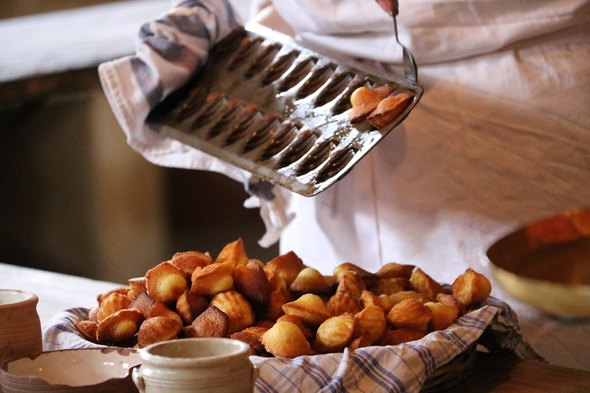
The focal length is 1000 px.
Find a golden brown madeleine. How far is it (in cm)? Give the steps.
Location: (285, 340)
Edges: (263, 334), (311, 347)
Apparent size = sqrt((311 - 263)**2 + (347 - 334)**2) = 50 px
Actual size ~ 5.6 cm
Distance = focal length * actual size / apparent size = 1000 * 5.6 / 50 = 112.0 cm
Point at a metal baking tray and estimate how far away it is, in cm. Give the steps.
Location: (278, 109)
Edges: (155, 106), (401, 120)
Apparent size = sqrt((401 - 155)**2 + (120 - 106)**2) = 246 px
Actual size ~ 35.7 cm
Distance = focal length * actual size / apparent size = 1000 * 35.7 / 246 = 145.1 cm
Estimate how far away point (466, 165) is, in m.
1.571
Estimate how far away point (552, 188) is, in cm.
152.4
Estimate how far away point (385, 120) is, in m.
1.297
